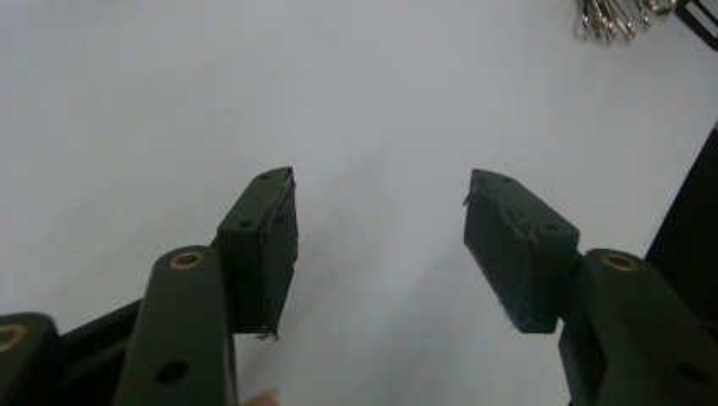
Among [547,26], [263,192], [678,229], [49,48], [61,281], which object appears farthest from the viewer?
[547,26]

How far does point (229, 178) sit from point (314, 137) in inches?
1.51

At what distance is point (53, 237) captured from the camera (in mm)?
124

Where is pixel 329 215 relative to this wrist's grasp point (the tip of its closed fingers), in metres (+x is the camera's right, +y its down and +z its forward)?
(-0.017, 0.010, 0.039)

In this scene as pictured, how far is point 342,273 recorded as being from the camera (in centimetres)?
14.1

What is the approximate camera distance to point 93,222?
0.128 metres

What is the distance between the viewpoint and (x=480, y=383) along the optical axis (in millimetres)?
140

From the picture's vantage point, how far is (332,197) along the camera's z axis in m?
0.150

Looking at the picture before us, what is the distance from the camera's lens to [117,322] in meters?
0.068

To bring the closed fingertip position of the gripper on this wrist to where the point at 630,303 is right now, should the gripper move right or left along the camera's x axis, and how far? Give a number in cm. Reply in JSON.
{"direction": "right", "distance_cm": 4.0}

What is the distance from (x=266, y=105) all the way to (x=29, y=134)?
0.085 meters

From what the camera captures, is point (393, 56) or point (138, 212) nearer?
point (138, 212)

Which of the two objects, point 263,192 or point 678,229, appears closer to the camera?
point 263,192

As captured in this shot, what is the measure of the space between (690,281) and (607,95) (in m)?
0.102

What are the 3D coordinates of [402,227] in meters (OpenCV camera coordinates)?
(0.018, 0.010, 0.152)

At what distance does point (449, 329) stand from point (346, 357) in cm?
4.2

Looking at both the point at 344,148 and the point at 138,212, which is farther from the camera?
the point at 344,148

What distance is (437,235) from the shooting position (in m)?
0.154

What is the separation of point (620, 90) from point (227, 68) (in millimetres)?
208

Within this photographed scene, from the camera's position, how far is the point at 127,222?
0.131 m

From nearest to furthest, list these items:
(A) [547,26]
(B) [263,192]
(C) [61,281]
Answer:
1. (B) [263,192]
2. (C) [61,281]
3. (A) [547,26]

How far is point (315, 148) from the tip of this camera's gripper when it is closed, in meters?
0.055

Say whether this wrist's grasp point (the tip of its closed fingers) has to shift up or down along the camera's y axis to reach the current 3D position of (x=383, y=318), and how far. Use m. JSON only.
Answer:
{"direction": "down", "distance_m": 0.048}

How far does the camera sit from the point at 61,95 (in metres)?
0.139

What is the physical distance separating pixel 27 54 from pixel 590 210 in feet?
0.815

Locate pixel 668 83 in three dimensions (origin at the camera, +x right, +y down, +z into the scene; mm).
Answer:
(180, -70, 213)

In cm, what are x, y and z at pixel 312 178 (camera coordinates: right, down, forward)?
(-1.9, -1.0, 15.0)
